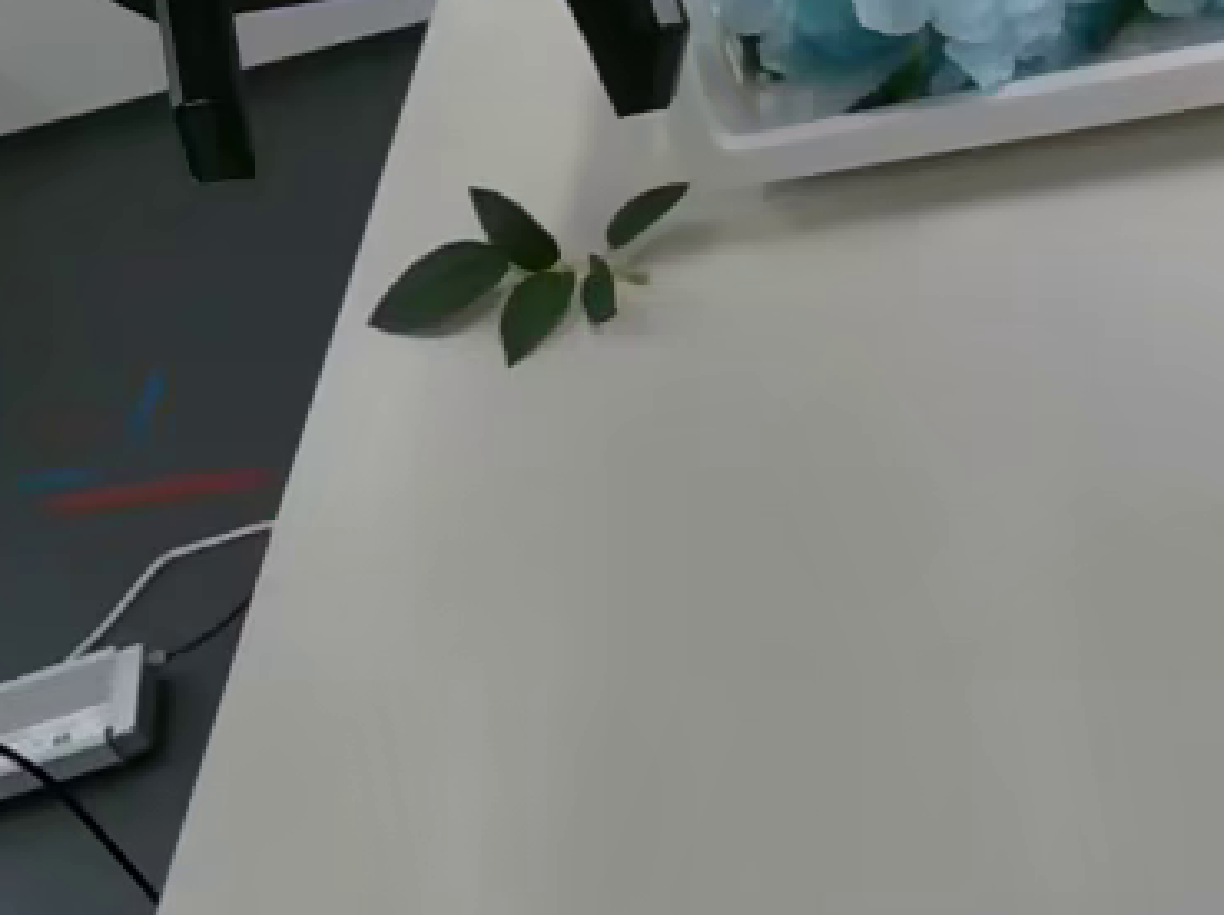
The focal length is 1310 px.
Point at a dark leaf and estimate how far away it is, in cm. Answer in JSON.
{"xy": [452, 280], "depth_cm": 62.4}
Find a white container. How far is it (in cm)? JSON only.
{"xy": [718, 117], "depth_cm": 57.1}
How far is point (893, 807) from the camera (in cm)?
38.2
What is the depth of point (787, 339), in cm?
53.5
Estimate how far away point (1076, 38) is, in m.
0.547
